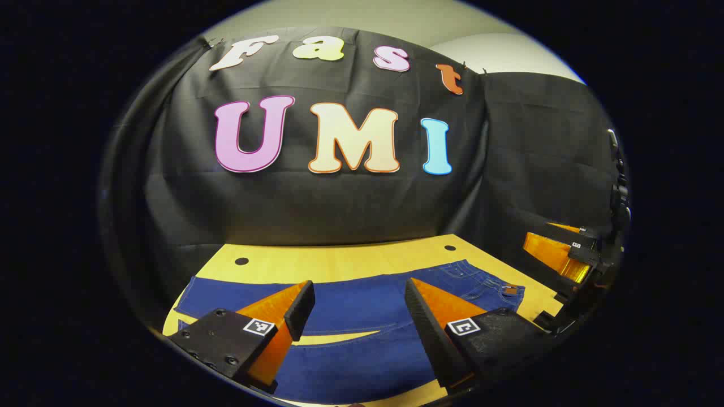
depth of the wooden table seen at (339, 260): 56.0 centimeters.
the jeans seen at (362, 317) depth (from camera): 31.2 centimeters.
extra depth of the point at (336, 324) over the point at (284, 323): 21.3 centimeters.
